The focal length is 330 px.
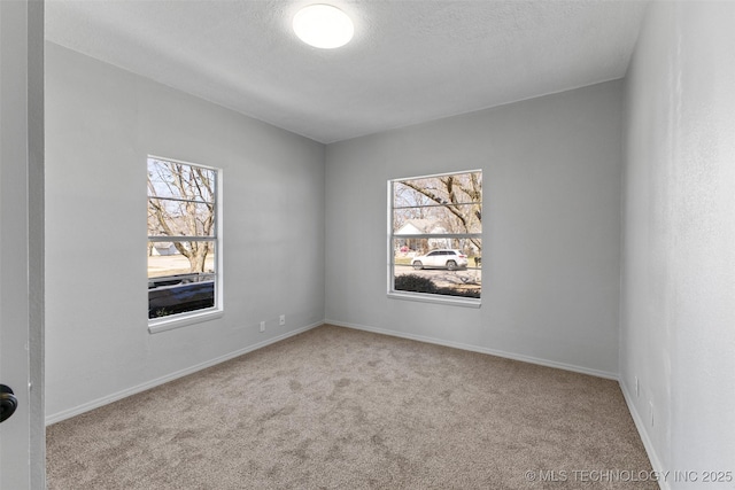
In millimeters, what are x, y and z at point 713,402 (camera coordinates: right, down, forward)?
(1239, 563, 1189)

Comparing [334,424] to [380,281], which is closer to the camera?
[334,424]

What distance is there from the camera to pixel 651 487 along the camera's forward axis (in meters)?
1.75

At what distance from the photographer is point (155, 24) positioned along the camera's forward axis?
2219 millimetres

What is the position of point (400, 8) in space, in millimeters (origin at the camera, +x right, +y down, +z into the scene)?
(204, -1475, 2072)

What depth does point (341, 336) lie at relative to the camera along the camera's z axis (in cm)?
431

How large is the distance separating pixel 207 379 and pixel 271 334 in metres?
1.08

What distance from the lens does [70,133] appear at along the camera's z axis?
2.45 meters

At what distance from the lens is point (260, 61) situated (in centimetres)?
269

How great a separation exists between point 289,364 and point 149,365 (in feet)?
4.03

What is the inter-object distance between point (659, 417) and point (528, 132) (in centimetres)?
265

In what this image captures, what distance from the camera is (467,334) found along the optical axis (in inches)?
150

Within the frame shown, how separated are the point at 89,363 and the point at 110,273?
0.69m

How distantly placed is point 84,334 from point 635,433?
398 cm

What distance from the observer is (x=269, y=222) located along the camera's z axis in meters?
4.07

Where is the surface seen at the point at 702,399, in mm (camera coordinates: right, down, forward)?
(1289, 597, 1279)

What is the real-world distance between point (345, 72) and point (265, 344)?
3.09m

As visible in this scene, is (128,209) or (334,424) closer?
(334,424)

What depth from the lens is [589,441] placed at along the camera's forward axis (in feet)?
6.95

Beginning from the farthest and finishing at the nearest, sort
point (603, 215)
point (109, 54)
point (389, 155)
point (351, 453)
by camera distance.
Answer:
1. point (389, 155)
2. point (603, 215)
3. point (109, 54)
4. point (351, 453)

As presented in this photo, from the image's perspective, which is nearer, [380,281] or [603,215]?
[603,215]

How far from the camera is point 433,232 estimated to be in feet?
13.7

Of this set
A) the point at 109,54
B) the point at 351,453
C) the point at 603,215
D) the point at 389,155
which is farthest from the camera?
the point at 389,155
